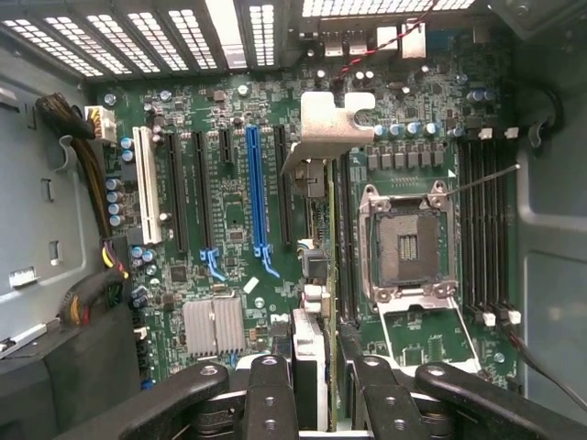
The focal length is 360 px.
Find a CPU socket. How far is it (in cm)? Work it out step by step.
Pixel: (402, 228)
Edge pixels: (405, 196), (409, 309)
Apparent span = sqrt((409 - 405)^2 + (309 - 196)^2) = 113 px
Physical span ≈ 8.9 cm
Depth = focal length * physical span / apparent span = 360 * 8.9 / 113 = 28.4 cm
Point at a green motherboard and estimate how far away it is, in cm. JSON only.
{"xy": [211, 107], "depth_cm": 27.4}
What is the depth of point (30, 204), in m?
0.202
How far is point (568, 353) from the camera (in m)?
0.250
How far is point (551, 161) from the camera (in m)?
0.257
